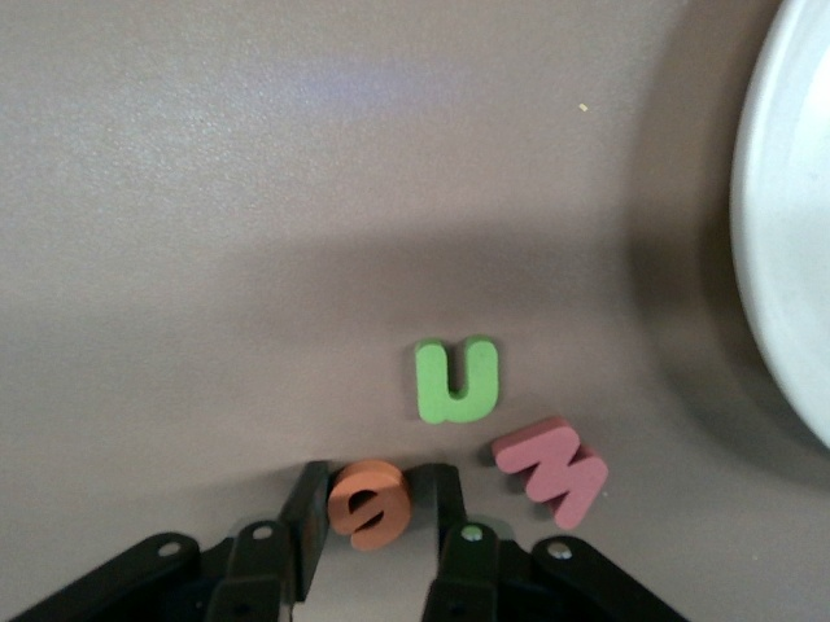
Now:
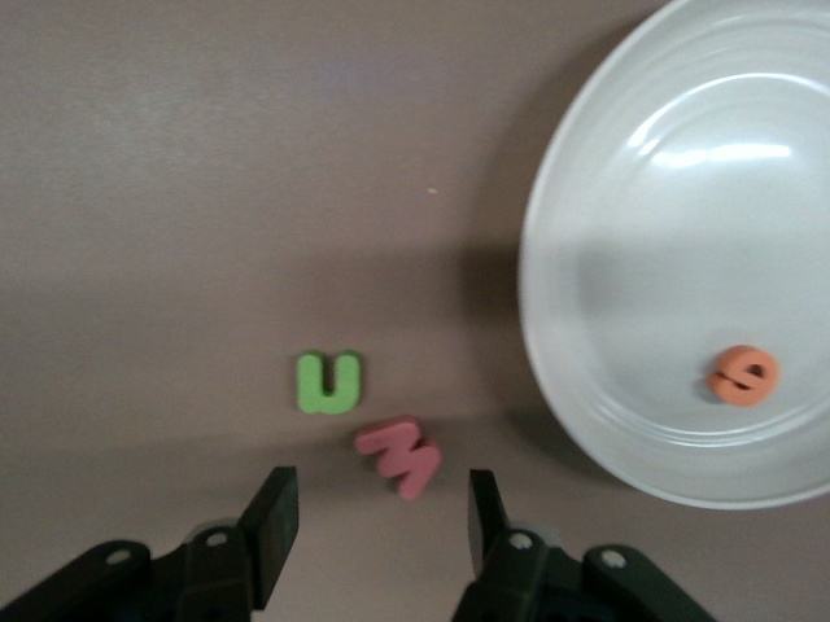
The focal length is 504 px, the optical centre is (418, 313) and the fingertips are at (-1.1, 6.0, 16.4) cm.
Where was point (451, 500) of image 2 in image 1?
[624, 526]
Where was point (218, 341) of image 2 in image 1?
[306, 334]
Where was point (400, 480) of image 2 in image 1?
[556, 503]
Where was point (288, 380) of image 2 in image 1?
[402, 380]
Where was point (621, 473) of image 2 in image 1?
out of view
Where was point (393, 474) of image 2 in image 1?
[547, 497]
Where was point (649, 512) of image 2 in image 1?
out of view
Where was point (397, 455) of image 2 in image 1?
[551, 471]
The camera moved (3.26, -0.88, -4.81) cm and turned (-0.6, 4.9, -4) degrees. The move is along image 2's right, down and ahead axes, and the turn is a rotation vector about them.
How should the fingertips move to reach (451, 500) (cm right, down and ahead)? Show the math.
Match in image 1: (624, 526)
Lens distortion: small
Corrected for the turn = (624, 526) rotated by (0.6, -4.9, 4) degrees = (560, 526)
Shift in x = 560 - 451 = 109 px
Pixels from centre = 560 - 418 = 142 px
Depth = (focal length * move right - pixels from centre * move ahead) / shift = (504 * 3.26 - 142 * (-4.81)) / 109 = (1643.04 - (-683.02)) / 109 = 2326.06 / 109 = 21.3 cm
Right of the camera = (x - centre x) * depth / focal length = (451 - 418) * 21.3 / 504 = 1.4 cm
Down from the camera = (y - centre y) * depth / focal length = (500 - 313) * 21.3 / 504 = 7.9 cm
From the fingertips = (right, down, depth) - fingertips = (1.4, 7.9, 21.3) - (-1.1, 6.0, 16.4) = (2.5, 1.9, 4.9) cm
Between the fingers? no
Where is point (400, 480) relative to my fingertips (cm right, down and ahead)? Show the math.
Match in image 1: (556, 503)
Lens distortion: small
Corrected for the turn = (556, 503) rotated by (0.6, -4.9, 4) degrees = (497, 501)
Shift in x = 497 - 400 = 97 px
Pixels from centre = 497 - 418 = 79 px
Depth = (focal length * move right - pixels from centre * move ahead) / shift = (504 * 3.26 - 79 * (-4.81)) / 97 = (1643.04 - (-379.99)) / 97 = 2023.03 / 97 = 20.9 cm
Right of the camera = (x - centre x) * depth / focal length = (400 - 418) * 20.9 / 504 = -0.7 cm
Down from the camera = (y - centre y) * depth / focal length = (480 - 313) * 20.9 / 504 = 6.9 cm
From the fingertips = (right, down, depth) - fingertips = (-0.7, 6.9, 20.9) - (-1.1, 6.0, 16.4) = (0.4, 0.9, 4.5) cm
Between the fingers? no
